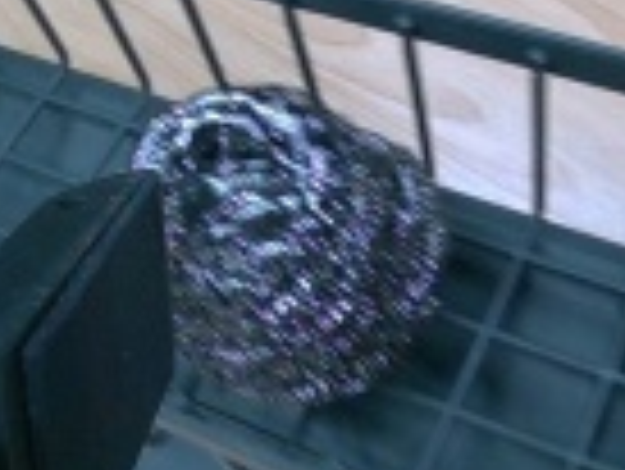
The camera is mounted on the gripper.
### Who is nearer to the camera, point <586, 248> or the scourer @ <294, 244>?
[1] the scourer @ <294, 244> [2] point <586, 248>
[1]

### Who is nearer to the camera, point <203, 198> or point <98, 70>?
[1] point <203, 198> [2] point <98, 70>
[1]

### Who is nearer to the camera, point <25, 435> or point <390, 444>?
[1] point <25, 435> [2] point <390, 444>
[1]

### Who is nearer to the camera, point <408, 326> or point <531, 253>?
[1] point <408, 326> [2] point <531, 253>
[1]

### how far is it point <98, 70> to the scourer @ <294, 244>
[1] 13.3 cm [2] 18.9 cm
[2]

